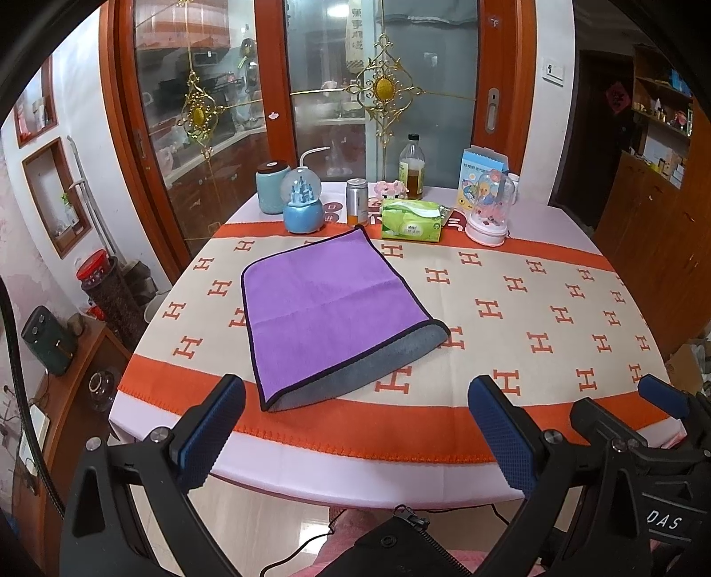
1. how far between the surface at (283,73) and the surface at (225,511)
158.6 cm
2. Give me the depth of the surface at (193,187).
100.9 cm
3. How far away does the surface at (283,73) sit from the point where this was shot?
62.3 cm
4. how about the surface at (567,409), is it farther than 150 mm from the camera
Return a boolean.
true
